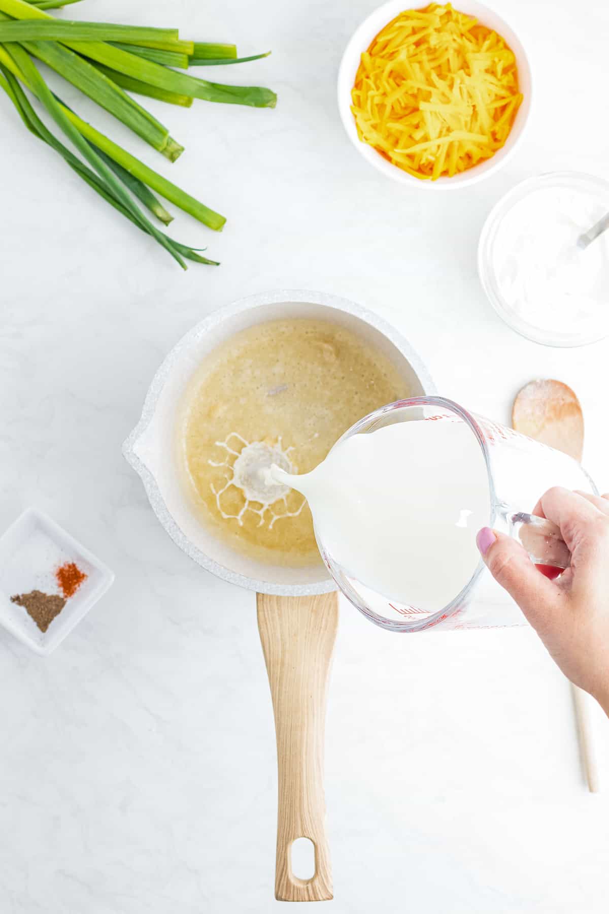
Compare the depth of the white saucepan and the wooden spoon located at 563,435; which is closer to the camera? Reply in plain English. The white saucepan is in front.
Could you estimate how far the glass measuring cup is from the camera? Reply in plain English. Somewhere near 534 millimeters.
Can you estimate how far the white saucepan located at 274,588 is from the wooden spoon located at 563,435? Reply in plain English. My estimate is 230 millimeters.
